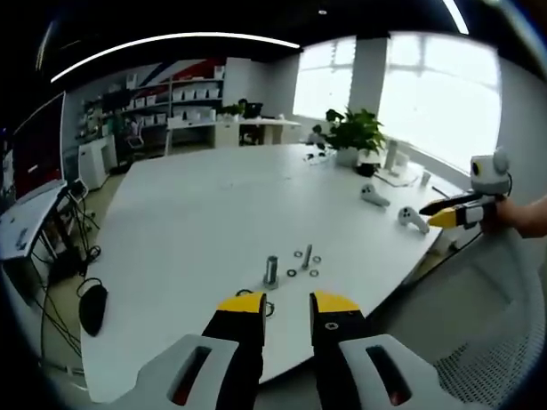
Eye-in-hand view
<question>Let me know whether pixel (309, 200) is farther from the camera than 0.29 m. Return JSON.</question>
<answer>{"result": true}</answer>
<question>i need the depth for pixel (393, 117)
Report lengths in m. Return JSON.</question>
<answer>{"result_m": 2.17}</answer>
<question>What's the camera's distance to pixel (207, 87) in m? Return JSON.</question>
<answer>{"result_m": 4.38}</answer>
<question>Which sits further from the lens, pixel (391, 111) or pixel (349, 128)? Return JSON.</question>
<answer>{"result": "pixel (391, 111)"}</answer>
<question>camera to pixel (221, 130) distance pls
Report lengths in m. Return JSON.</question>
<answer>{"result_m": 2.87}</answer>
